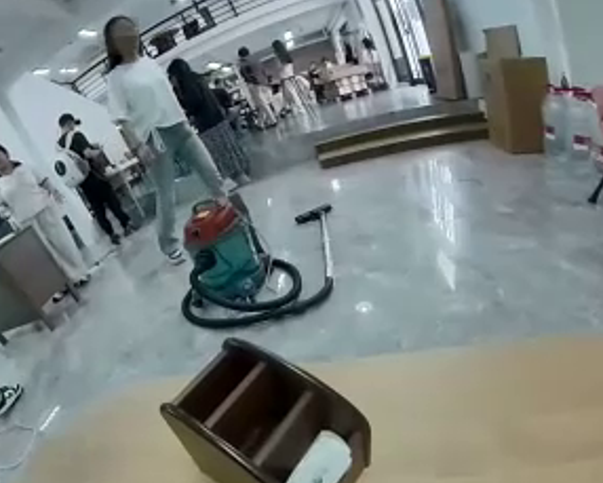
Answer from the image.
From where the picture was taken, the spot at pixel column 148, row 431 is about 1.1 feet away.
From the camera's viewpoint, the closer of the spot at pixel column 460, row 399 and the spot at pixel column 79, row 171 is the spot at pixel column 460, row 399.
The distance from the spot at pixel column 420, row 214 to the spot at pixel column 79, row 171 is 10.6 feet.
The distance from the camera to the spot at pixel column 315, row 304 is 4.4 feet.
The straight-line distance between the spot at pixel column 443, row 399 and the spot at pixel column 323, row 247 is 4.8 feet.
The depth at the spot at pixel column 323, row 247 is 5.9 feet.
From the lens, the spot at pixel column 420, row 214 is about 6.3 feet away.
